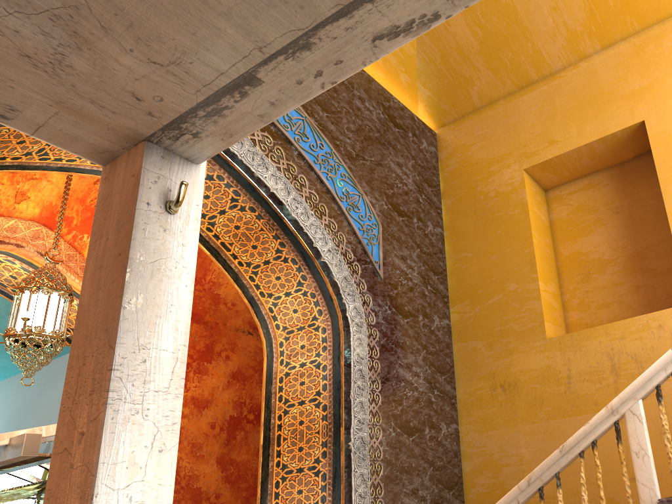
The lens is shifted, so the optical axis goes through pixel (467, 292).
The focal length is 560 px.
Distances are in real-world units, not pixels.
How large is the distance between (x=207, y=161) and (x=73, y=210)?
2.73m

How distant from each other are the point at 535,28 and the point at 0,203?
20.8 ft

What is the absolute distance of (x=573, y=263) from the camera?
7.55 metres

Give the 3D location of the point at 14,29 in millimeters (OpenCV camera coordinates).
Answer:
(-1125, -640, 1365)

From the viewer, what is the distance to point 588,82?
7316 mm

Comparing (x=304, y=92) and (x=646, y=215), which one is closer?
(x=304, y=92)

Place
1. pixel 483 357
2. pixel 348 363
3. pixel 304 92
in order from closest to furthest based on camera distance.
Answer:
pixel 304 92
pixel 348 363
pixel 483 357

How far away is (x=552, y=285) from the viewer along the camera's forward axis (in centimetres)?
732

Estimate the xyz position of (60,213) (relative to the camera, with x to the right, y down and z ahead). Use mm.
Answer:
(-4232, -806, 5739)

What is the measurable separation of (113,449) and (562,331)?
6.08m

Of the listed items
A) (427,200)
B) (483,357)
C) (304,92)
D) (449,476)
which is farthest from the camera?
(427,200)

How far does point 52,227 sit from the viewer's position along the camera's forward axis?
249 inches

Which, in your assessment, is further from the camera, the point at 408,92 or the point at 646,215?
the point at 408,92

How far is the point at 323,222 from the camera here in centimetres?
571

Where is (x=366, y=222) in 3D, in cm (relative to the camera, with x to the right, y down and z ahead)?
(-120, -79, 635)

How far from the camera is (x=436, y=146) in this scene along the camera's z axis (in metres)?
8.42

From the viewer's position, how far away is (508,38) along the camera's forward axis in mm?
7203

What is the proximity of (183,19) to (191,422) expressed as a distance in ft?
23.2

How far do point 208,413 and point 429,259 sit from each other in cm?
364

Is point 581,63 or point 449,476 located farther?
point 581,63

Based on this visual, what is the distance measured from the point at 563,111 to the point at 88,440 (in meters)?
6.91

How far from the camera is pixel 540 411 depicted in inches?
253

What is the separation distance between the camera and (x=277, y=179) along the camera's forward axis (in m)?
5.17
